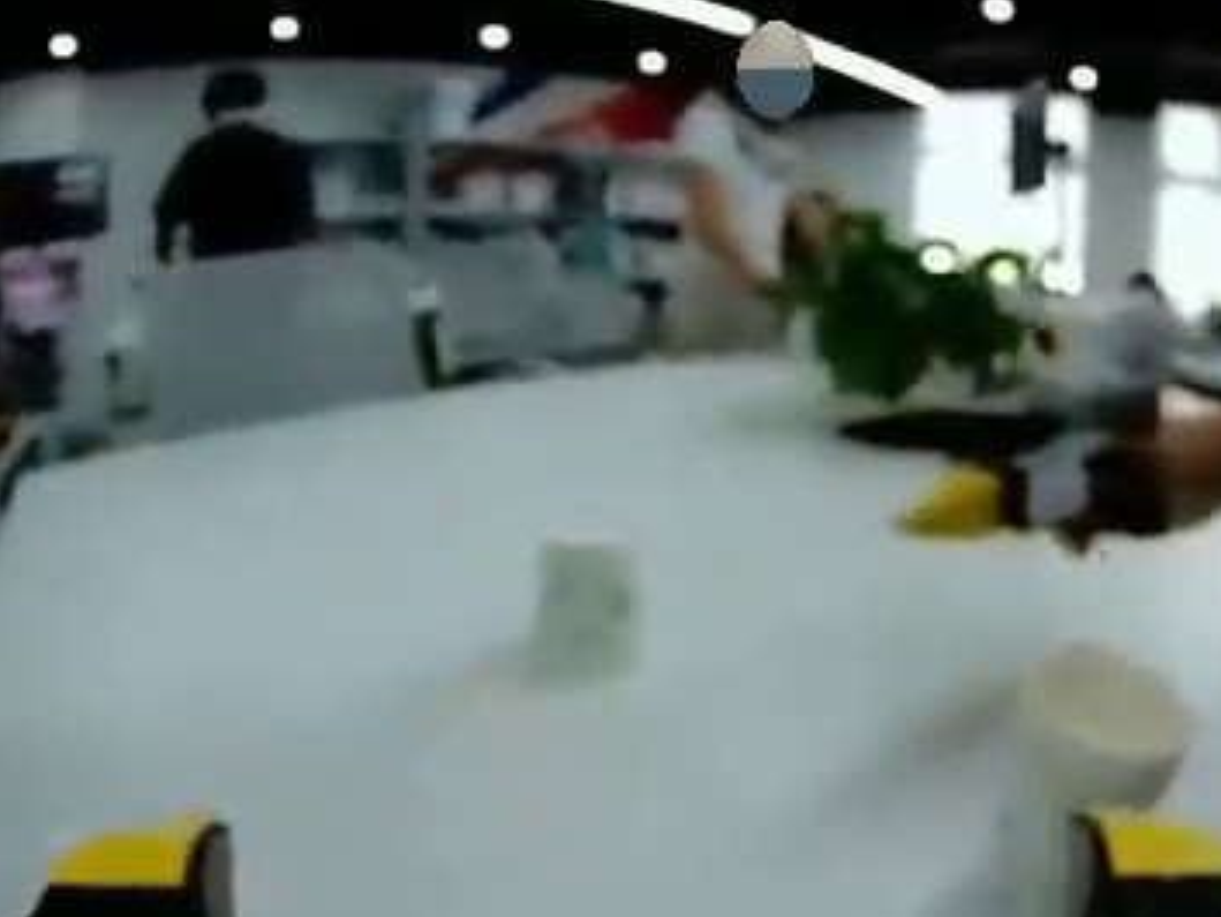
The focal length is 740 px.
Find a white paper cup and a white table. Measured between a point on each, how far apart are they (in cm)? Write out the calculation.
White paper cup: at (582, 603), depth ≈ 41.7 cm
White table: at (306, 704), depth ≈ 38.8 cm
Difference across the image ≈ 17.0 cm
Depth difference = 41.7 - 38.8 = 2.9 cm
Straight-line distance = √(difference across the image² + depth difference²) = √(17.0² + 2.9²) = 17.2 cm
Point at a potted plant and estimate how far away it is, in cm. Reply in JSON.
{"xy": [911, 309], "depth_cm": 79.3}
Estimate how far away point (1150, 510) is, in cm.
31.0
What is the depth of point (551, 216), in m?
5.528
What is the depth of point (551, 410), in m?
1.062
